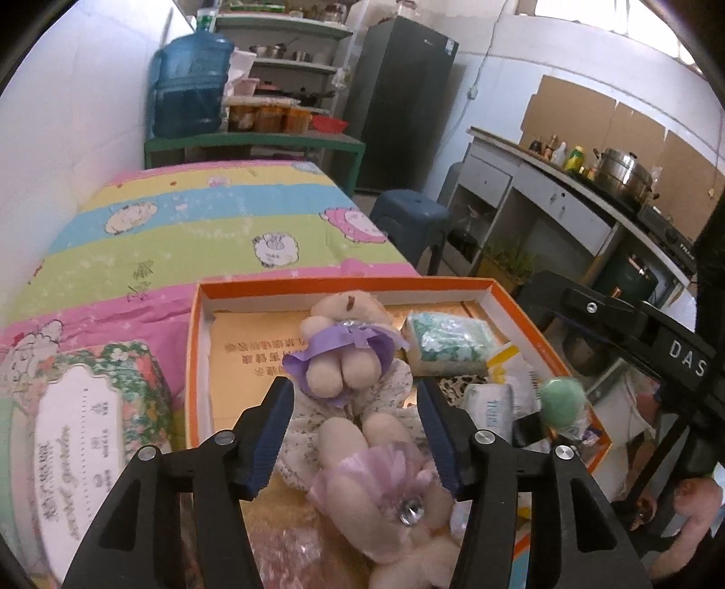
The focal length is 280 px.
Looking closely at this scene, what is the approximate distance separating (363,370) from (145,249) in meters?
0.278

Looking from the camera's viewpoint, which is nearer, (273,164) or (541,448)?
(541,448)

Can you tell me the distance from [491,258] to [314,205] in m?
1.054

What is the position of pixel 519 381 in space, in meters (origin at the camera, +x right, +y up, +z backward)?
(0.104, -0.046, -0.155)

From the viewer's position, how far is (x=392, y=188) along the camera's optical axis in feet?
7.195

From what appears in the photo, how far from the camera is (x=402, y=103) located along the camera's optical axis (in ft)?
5.407

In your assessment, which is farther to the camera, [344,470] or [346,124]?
[346,124]

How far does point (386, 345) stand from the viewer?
156mm

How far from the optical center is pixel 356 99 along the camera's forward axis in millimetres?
1707

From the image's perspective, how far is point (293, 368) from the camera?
0.156 m

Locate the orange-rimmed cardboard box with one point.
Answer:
(345, 285)

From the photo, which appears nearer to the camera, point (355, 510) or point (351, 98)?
point (355, 510)

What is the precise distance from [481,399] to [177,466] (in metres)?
0.126

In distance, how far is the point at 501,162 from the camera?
103.4 cm

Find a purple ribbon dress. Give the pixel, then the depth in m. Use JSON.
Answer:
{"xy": [347, 344], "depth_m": 0.151}

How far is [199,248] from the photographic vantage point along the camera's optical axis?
0.867 ft

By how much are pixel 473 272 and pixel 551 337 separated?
51.0 centimetres

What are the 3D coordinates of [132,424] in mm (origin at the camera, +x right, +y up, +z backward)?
(-94, -48, -81)

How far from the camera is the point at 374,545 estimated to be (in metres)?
0.080
